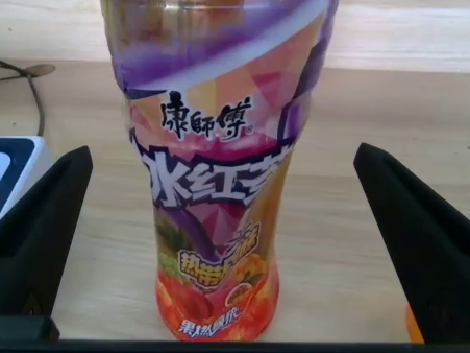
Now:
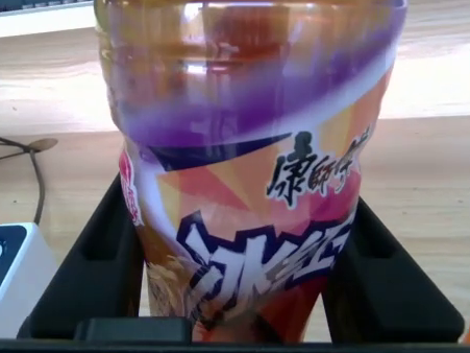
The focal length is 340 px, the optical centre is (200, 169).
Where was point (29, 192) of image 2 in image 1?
[28, 116]
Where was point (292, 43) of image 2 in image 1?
moved
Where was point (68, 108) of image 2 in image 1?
[67, 32]
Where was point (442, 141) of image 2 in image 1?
[446, 96]
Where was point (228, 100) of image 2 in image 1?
moved
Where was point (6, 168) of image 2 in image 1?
[3, 91]
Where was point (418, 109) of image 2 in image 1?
[427, 62]
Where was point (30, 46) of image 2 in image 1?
out of view
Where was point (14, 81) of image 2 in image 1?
out of view
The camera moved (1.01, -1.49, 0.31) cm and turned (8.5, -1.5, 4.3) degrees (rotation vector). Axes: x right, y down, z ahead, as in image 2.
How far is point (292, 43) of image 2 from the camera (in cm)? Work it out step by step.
Same point in image 1: it moved, so can't triangulate
Depth ≈ 5.5 cm
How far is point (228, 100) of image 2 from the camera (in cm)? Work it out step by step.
Same point in image 1: it moved, so can't triangulate
Depth ≈ 5.9 cm
